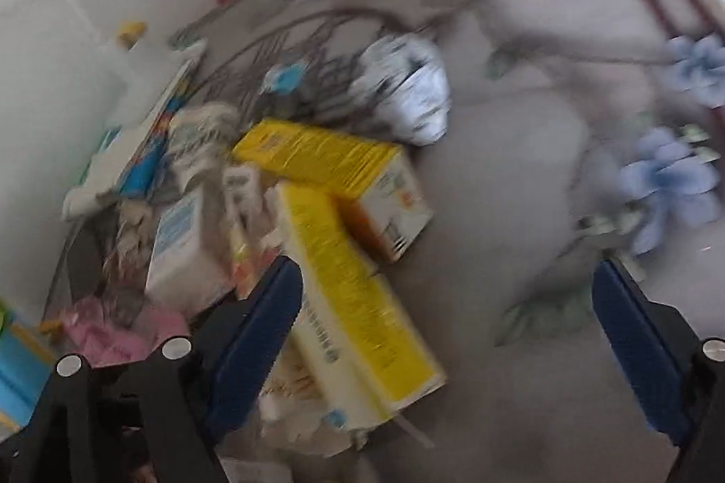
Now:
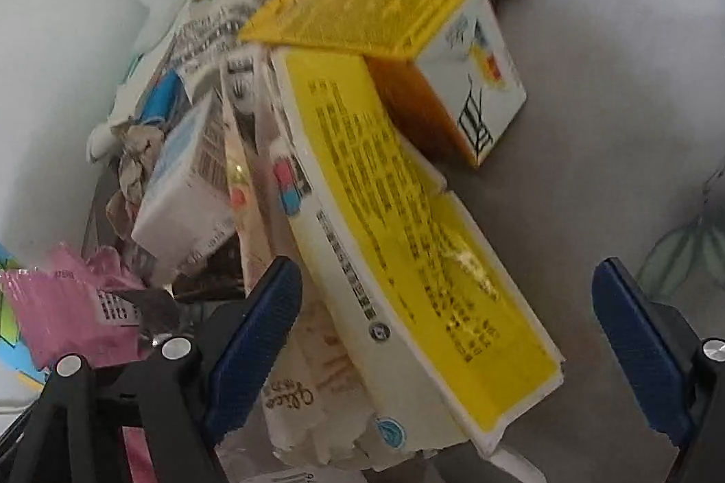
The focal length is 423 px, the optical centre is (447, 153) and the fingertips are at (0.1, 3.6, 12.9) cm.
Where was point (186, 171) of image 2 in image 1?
[194, 248]
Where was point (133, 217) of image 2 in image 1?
[133, 277]
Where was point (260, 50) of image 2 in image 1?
[255, 171]
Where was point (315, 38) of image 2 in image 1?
[296, 170]
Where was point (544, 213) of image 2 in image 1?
[437, 290]
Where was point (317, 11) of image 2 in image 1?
[297, 149]
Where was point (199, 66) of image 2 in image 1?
[192, 164]
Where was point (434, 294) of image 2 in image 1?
[365, 331]
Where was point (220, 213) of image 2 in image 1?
[217, 279]
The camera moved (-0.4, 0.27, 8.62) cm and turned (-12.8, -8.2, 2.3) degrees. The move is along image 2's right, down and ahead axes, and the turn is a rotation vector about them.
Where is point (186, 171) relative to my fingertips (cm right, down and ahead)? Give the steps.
Match in image 1: (194, 248)
Lens distortion: too large to triangulate
Estimated depth ≈ 15.8 cm
Right of the camera ≈ -11.3 cm
Down from the camera ≈ 0.8 cm
From the fingertips = (right, down, depth) - fingertips = (-11.3, 0.8, 15.8) - (0.1, 3.6, 12.9) = (-11.4, -2.8, 2.9) cm
Between the fingers? no
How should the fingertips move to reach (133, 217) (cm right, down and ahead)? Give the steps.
Match in image 1: (133, 277)
Lens distortion: too large to triangulate
Estimated depth ≈ 24.2 cm
Right of the camera ≈ -22.8 cm
Down from the camera ≈ 4.7 cm
From the fingertips = (right, down, depth) - fingertips = (-22.8, 4.7, 24.2) - (0.1, 3.6, 12.9) = (-22.9, 1.1, 11.3) cm
Between the fingers? no
